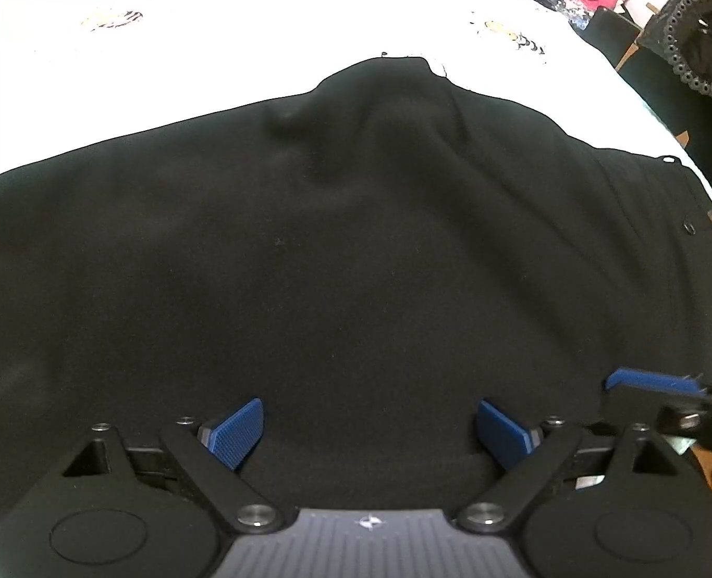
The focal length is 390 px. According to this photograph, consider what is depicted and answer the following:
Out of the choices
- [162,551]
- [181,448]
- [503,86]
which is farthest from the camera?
[503,86]

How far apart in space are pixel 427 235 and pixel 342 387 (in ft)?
0.295

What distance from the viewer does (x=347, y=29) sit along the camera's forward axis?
1.107 feet

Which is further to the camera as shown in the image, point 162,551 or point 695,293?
point 695,293

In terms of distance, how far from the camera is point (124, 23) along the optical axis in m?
0.290

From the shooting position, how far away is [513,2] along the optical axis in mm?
607

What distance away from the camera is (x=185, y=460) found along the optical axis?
77 millimetres

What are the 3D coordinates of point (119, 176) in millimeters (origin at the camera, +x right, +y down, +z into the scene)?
(-128, -62, 175)

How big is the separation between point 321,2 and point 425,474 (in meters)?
0.490

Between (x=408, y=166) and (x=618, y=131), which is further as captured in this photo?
(x=618, y=131)

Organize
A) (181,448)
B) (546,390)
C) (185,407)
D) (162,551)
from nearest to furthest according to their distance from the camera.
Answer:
(162,551), (181,448), (185,407), (546,390)

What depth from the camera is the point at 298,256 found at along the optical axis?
0.175m

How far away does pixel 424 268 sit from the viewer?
18.5 centimetres

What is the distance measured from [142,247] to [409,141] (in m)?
0.153

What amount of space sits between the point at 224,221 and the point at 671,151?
63.3 centimetres

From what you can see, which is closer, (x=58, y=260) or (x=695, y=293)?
(x=58, y=260)

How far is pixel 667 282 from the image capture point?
0.218 metres

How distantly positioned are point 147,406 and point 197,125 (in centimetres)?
15.7

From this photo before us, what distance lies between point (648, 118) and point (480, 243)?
0.559 metres

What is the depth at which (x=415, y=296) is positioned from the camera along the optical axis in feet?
0.581

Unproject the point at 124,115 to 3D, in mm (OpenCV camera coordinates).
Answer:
(-161, -122, 214)

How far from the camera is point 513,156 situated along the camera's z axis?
23.1 cm

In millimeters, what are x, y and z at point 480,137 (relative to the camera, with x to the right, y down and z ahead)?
(81, -100, 231)
